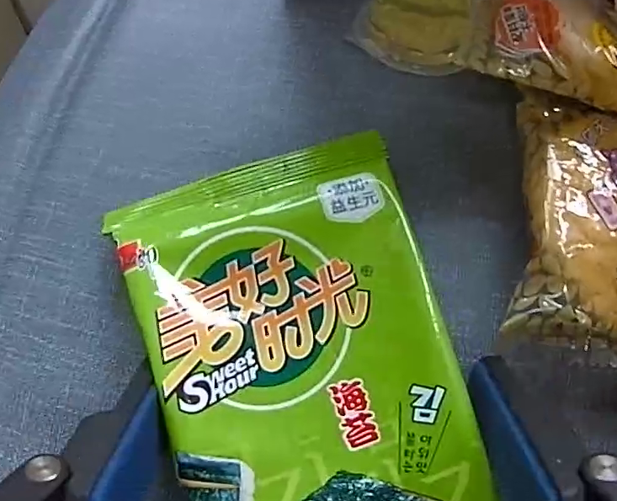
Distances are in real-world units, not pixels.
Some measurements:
[request] Judging from the image, how far is pixel <532, 3> from pixel <543, 23>?
[reply] Somewhere around 1.0 centimetres.
[request] For this image, determine the depth of pixel <220, 402>.
[reply] About 10.6 centimetres.
[request] What is the distance between the camera and pixel <232, 424>?
[reply] 10.4 centimetres.
[request] Compute the depth of pixel <590, 51> in camera coordinates.
[reply] Around 11.7 centimetres.
[request] If I'm looking through this camera, how far away is pixel <532, 3>?
[reply] Its depth is about 12.7 centimetres.
